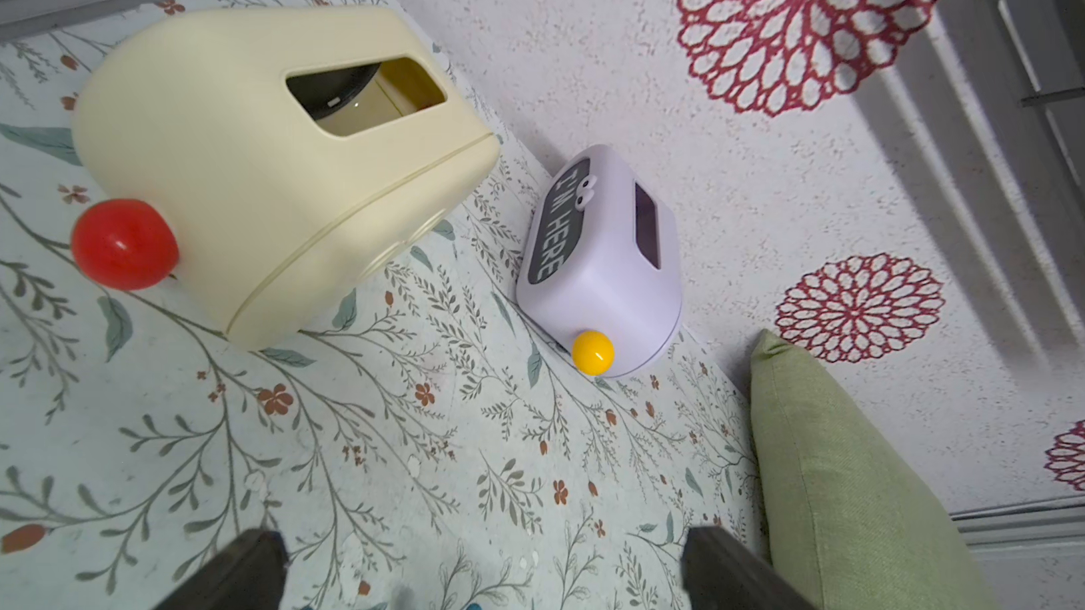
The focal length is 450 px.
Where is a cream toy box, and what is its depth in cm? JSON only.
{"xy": [275, 165], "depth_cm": 15.6}
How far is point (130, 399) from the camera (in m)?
0.180
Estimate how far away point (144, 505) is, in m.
0.171
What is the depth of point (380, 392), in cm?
25.5
